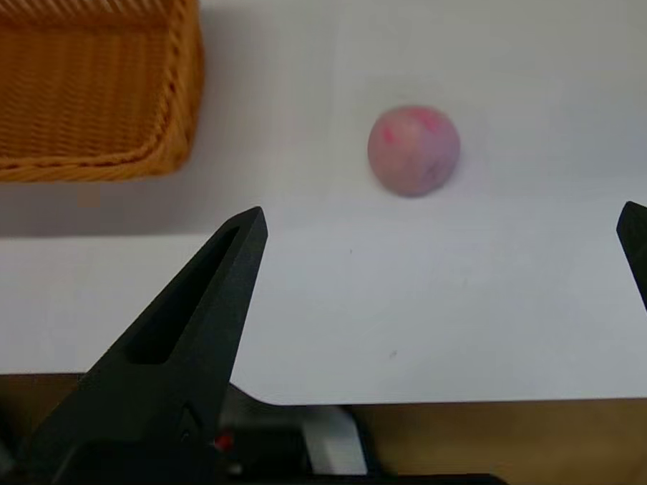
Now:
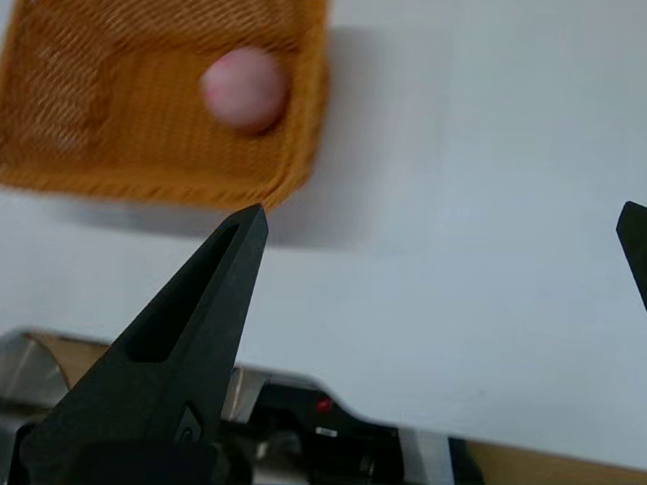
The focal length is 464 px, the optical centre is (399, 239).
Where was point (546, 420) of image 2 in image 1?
[456, 372]
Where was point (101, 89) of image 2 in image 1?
out of view
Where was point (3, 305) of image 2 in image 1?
out of view
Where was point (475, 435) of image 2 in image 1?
[389, 399]
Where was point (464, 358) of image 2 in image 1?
[370, 323]
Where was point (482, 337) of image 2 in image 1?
[385, 300]
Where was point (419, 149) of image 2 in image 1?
[305, 123]
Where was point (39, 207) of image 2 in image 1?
out of view
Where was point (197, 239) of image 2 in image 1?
[55, 237]
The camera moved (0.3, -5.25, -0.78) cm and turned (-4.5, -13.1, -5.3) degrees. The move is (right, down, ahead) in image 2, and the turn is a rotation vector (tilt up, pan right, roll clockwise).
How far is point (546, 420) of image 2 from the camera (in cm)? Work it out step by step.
Match in image 1: (456, 372)
Lens distortion: small
Corrected for the turn = (456, 372) rotated by (4.5, 13.1, 5.3) degrees = (555, 349)
Shift in y = 349 - 420 = -71 px
Pixels from centre = 349 - 239 = 110 px
Depth = (focal length × move down - pixels from centre × move ahead) / shift = (464 × (-5.25) - 110 × (-0.78)) / (-71) = (-2436 - (-85.8)) / (-71) = -2350.2 / (-71) = 33.1 cm
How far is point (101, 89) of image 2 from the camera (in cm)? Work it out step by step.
Match in image 1: out of view, so can't triangulate
Depth ≈ 44.5 cm
